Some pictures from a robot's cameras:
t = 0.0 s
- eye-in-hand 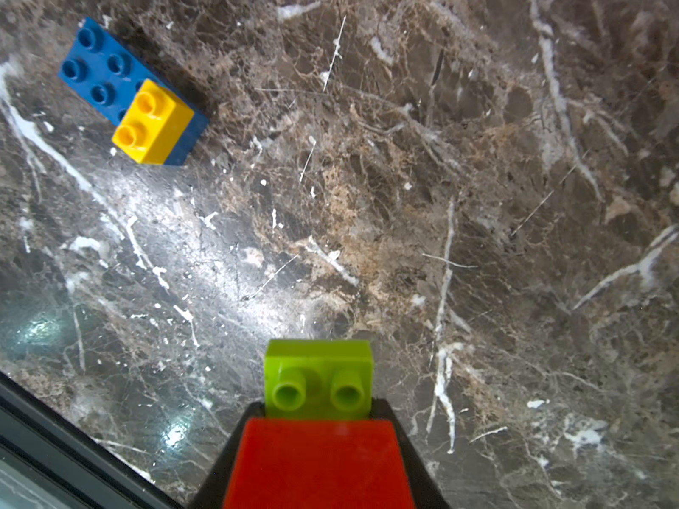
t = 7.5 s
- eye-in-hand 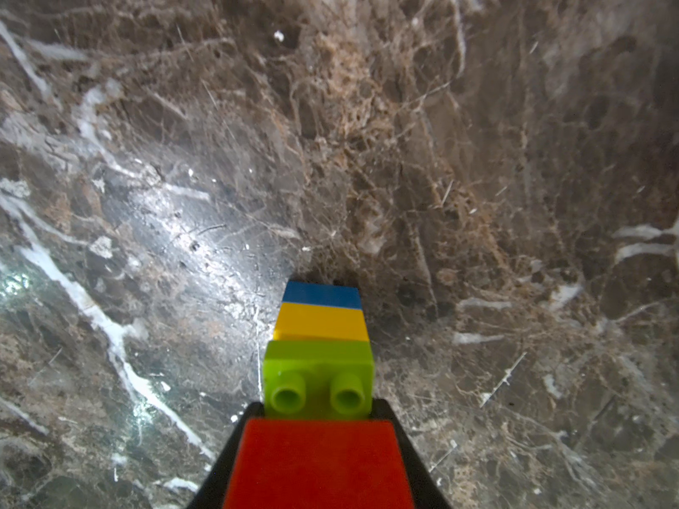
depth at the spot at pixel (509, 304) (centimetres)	14
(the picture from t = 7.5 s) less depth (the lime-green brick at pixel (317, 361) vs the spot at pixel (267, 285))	lime-green brick at pixel (317, 361)
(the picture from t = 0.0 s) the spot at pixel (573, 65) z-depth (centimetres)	16
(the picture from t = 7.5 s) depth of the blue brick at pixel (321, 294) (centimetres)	12
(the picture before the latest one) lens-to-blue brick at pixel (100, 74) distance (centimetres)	13
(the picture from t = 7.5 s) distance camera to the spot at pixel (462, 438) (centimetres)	16
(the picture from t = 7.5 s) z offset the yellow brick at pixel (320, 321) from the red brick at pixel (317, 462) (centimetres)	4
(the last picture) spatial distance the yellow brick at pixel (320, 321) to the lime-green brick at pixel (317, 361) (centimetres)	2
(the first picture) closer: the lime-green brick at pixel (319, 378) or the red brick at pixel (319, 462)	red brick
